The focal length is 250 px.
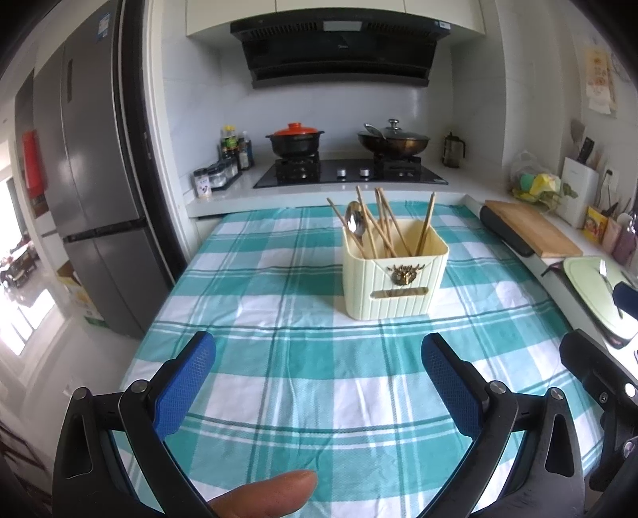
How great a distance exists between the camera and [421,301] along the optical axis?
381mm

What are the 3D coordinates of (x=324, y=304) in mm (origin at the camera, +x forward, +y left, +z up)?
(442, -14, -74)

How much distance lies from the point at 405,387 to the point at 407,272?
0.540ft

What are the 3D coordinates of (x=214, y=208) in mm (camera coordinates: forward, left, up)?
(816, 369, 197)

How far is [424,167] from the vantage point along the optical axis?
1.031 metres

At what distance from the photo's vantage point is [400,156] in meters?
0.898

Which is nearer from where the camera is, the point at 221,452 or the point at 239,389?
the point at 221,452

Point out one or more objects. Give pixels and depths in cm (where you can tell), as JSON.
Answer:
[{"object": "cream ribbed utensil holder", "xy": [395, 279], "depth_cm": 35.1}, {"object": "wooden cutting board", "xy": [530, 233]}, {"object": "metal spoon", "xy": [355, 225], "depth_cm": 42.1}, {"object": "wok", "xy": [393, 142], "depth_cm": 83.3}, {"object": "fork", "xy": [603, 275]}, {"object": "teal plaid tablecloth", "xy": [303, 359], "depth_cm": 35.0}]

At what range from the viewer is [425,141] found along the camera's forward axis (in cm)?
86.0

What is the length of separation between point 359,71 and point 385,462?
136.4 cm

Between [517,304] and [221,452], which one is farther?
[517,304]

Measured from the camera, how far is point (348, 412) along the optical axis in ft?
0.898

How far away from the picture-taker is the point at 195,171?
31.14 inches

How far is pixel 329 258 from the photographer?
56.2cm

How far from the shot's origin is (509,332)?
333 mm

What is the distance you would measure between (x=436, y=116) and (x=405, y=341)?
128.4 centimetres

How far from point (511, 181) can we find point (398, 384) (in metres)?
0.969

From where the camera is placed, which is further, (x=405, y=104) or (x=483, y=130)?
(x=405, y=104)
